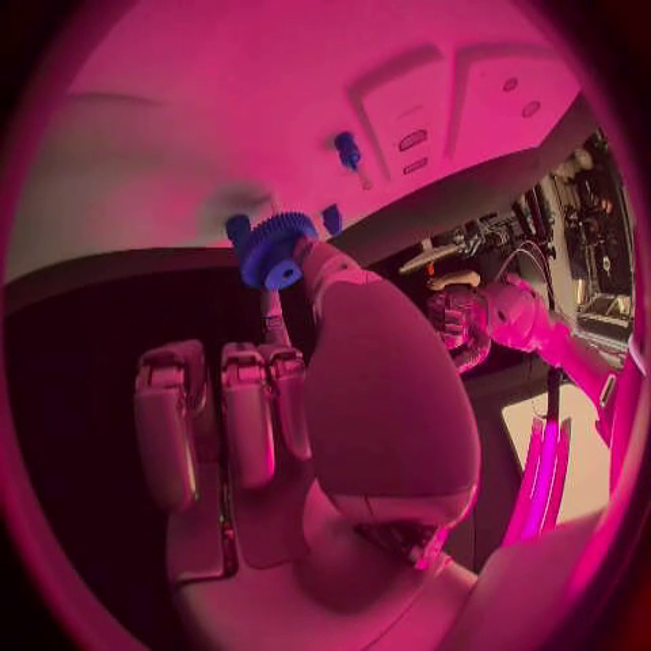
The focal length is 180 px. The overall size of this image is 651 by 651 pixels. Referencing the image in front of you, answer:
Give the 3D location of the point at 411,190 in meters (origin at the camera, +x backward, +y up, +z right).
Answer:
(-0.189, 0.136, 0.114)

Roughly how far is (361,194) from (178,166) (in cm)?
16.9

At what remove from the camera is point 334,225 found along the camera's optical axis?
18.3 cm

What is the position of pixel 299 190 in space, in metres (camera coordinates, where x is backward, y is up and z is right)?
(-0.138, 0.091, -0.018)

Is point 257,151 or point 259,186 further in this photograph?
point 259,186

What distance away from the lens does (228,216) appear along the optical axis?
12.9 centimetres

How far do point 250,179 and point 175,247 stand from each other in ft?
0.286

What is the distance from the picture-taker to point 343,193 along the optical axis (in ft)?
0.535

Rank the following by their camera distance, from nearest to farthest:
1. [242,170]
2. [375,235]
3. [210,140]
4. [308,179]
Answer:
[210,140] < [242,170] < [308,179] < [375,235]

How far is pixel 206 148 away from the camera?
67mm

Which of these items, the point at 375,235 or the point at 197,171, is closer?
the point at 197,171

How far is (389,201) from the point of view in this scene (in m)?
0.207

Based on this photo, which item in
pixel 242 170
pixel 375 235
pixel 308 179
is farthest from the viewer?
pixel 375 235

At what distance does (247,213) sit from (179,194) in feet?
0.203

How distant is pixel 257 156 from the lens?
8.9 centimetres

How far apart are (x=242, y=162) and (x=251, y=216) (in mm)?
58

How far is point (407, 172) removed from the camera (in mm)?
143

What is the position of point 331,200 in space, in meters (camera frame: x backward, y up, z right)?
(-0.168, 0.102, 0.011)

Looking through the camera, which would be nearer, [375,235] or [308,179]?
[308,179]

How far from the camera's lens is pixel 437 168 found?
0.145 m

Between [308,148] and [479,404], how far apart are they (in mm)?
2847

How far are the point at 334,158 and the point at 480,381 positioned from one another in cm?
293.8

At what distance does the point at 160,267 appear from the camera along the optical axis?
0.150 m
